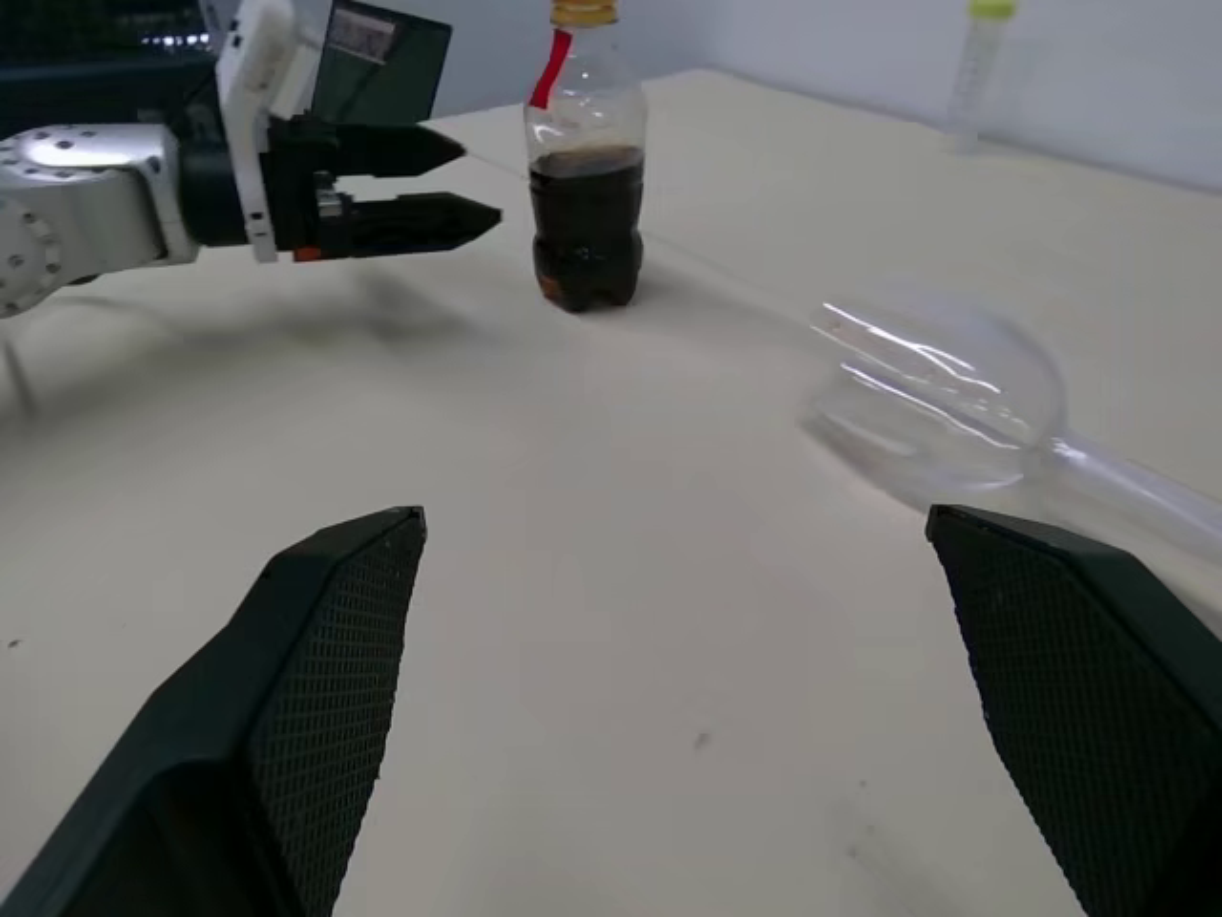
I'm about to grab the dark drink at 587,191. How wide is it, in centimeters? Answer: 5.2 cm
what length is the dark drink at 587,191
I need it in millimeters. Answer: 88 mm
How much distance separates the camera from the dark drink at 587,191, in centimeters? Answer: 38.1 cm
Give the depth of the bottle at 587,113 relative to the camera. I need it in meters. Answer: 0.369 m
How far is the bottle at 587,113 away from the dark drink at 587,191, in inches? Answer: 1.4 in
